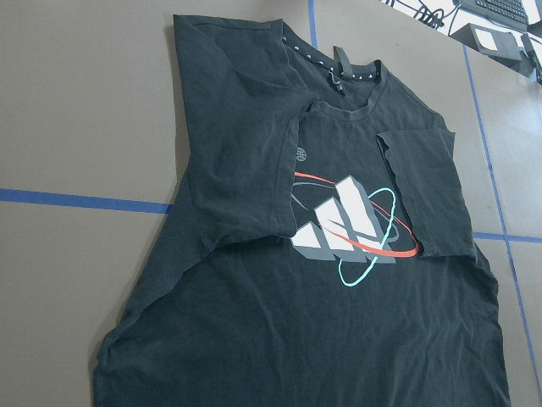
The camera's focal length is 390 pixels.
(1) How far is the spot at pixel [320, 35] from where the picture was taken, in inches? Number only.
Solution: 22.3
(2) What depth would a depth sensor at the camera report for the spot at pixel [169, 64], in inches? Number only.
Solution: 16.5
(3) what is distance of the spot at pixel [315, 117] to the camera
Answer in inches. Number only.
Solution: 20.1
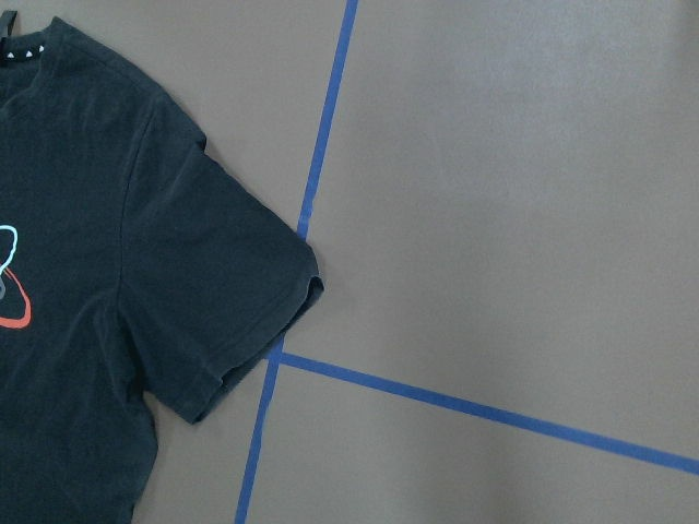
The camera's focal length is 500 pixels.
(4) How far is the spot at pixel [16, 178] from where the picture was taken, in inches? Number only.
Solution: 19.4
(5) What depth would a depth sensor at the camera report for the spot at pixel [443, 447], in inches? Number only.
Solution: 15.4
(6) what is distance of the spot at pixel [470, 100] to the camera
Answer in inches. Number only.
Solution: 15.8
